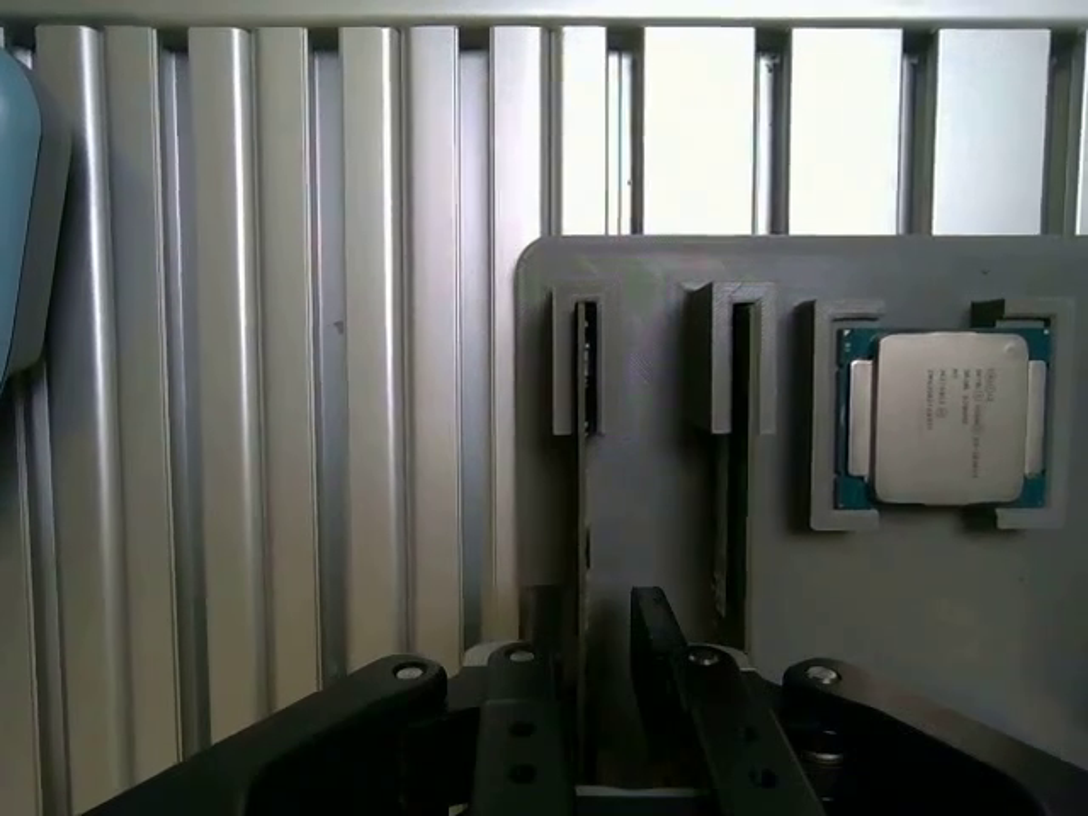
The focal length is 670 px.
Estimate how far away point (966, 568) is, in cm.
17.9
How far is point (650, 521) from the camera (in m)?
0.178
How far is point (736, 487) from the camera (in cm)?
16.3
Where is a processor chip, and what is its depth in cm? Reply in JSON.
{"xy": [949, 390], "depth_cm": 16.2}
